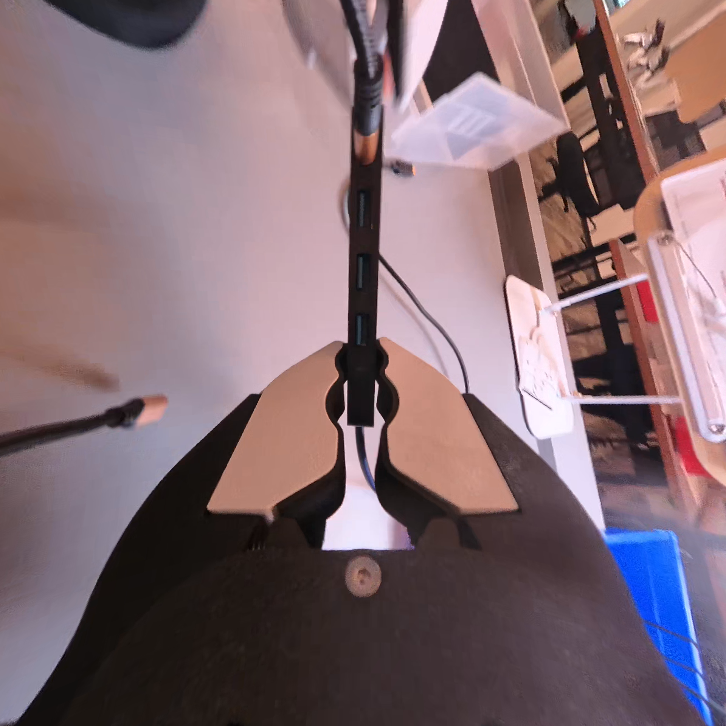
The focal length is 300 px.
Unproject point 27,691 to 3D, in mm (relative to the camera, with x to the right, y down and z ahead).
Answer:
(-119, 116, 108)

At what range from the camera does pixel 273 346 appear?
191 millimetres

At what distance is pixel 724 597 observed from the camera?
3.699ft

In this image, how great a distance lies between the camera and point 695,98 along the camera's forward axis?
1355 mm

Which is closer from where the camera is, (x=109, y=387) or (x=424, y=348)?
(x=109, y=387)

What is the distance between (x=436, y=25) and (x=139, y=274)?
0.534 feet

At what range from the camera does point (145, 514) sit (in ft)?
0.205

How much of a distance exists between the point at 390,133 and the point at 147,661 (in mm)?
355

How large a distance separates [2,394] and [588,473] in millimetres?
644

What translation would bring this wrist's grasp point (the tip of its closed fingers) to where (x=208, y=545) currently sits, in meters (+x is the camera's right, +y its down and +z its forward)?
(-0.029, 0.043, -0.087)

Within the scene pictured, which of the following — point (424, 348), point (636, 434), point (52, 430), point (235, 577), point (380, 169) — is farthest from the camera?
point (636, 434)

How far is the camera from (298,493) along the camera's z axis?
0.218 ft

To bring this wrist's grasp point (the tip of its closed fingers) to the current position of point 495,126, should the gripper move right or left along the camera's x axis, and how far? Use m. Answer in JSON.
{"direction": "right", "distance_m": 0.138}

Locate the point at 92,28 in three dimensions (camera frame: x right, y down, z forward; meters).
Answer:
(-0.142, -0.176, 0.160)

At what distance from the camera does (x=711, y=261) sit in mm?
293

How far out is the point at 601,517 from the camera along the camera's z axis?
49.0 centimetres

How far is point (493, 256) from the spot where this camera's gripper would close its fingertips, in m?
0.352

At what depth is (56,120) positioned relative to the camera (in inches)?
5.65

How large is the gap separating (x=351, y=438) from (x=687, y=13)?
586.4 cm

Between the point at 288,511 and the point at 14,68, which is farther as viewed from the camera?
the point at 14,68

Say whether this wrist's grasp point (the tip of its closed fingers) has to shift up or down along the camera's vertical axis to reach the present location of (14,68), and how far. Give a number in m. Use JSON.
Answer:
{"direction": "up", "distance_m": 0.125}

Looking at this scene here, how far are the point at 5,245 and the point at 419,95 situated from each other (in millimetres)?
414

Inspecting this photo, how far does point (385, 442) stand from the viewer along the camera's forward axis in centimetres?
7.9

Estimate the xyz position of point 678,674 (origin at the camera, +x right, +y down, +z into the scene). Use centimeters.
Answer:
(31.3, 31.0, 30.3)

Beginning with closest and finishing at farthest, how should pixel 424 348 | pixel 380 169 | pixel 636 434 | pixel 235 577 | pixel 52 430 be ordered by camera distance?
pixel 235 577
pixel 380 169
pixel 52 430
pixel 424 348
pixel 636 434

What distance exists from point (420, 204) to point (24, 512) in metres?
0.363

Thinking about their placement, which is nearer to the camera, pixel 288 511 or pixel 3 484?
pixel 288 511
